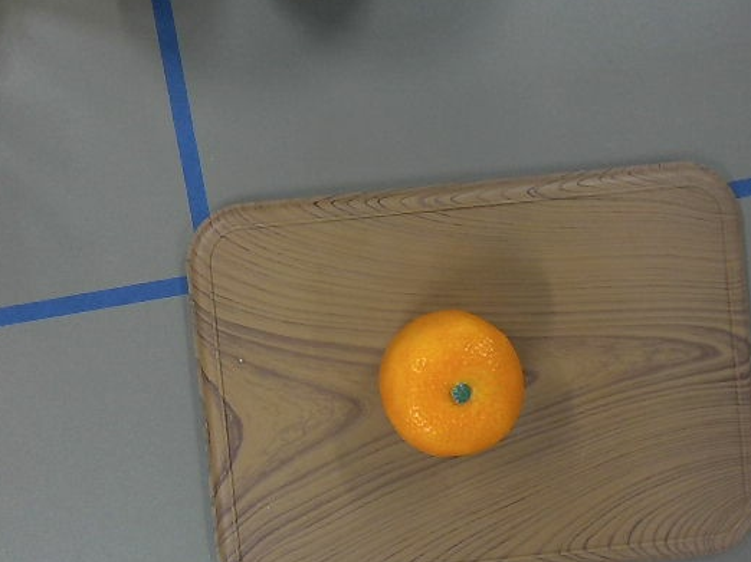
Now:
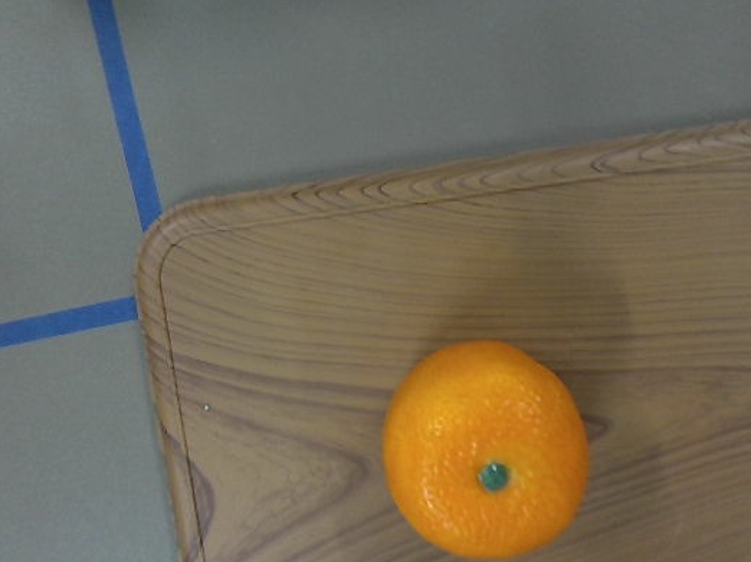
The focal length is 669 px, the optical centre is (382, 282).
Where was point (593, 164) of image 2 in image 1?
[529, 191]
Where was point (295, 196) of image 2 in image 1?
[316, 204]
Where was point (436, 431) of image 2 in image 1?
[422, 362]
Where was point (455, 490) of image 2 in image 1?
[435, 405]
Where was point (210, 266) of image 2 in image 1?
[249, 253]
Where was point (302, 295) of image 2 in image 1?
[318, 276]
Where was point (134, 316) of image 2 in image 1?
[184, 291]
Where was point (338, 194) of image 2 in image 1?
[348, 204]
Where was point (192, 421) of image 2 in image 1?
[228, 371]
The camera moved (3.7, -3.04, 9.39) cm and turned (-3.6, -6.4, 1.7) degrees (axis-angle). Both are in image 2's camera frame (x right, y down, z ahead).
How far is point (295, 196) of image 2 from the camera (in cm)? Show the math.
Same point in image 1: (316, 204)
Lens distortion: small
Without the rotation = (316, 204) rotated by (3.6, 6.4, -1.7) degrees = (388, 162)
Disparity in x = 388 - 295 = 93 px
Pixels from centre = 388 - 382 = 6 px
Depth = (focal length * move right - pixels from centre * move ahead) / disparity = (669 * 3.7 - 6 * 9.39) / 93 = (2475.3 - 56.34) / 93 = 2418.96 / 93 = 26.0 cm
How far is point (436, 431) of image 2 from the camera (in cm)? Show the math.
Same point in image 1: (422, 362)
Lens distortion: small
Without the rotation = (422, 362) rotated by (3.6, 6.4, -1.7) degrees = (499, 318)
Disparity in y = 318 - 431 = -113 px
Pixels from centre = 318 - 282 = 36 px
Depth = (focal length * move down - pixels from centre * move ahead) / disparity = (669 * (-3.04) - 36 * 9.39) / (-113) = (-2033.76 - 338.04) / (-113) = -2371.8 / (-113) = 21.0 cm
